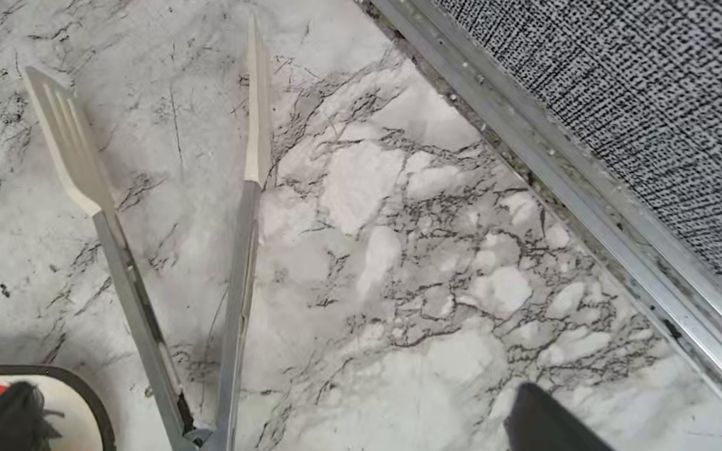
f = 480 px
**Question:** What is the depth value of pixel (61, 74)?
**Answer:** approximately 28.3 cm

**Question:** Give me the depth of pixel (418, 308).
**Answer:** approximately 28.6 cm

**Question:** Of the two, pixel (598, 213) and pixel (561, 360), which one is farther back?
**Answer:** pixel (598, 213)

**Question:** For this image, determine the depth of pixel (216, 75).
**Answer:** approximately 29.3 cm

**Question:** Quick one: depth of pixel (411, 230)?
**Answer:** approximately 29.2 cm

**Question:** Depth estimate for pixel (172, 90), please.
**Answer:** approximately 28.9 cm

